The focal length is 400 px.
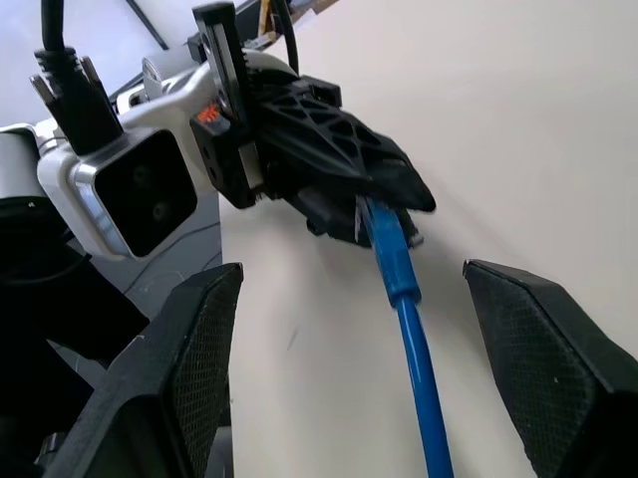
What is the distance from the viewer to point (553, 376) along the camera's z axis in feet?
0.213

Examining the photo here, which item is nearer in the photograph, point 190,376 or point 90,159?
point 190,376

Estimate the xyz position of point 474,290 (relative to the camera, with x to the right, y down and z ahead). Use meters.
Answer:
(0.040, 0.013, 0.097)

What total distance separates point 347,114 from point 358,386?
121 millimetres

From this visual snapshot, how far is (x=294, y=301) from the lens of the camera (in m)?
0.233

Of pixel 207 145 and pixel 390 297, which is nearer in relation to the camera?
pixel 390 297

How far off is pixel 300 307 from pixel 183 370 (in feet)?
0.549

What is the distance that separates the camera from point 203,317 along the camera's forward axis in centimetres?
7.1

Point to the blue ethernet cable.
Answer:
[399, 279]

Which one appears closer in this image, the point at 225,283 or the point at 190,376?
the point at 190,376

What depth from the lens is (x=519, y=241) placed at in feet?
0.622

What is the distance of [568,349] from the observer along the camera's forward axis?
62 millimetres

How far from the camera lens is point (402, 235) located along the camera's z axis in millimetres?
125

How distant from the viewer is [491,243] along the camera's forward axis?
196 mm

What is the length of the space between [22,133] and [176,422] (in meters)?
0.295

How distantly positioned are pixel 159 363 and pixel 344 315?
15.7 cm

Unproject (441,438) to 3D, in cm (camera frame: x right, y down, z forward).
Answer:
(3.1, 4.9, 9.5)

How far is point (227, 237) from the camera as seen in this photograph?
0.303m
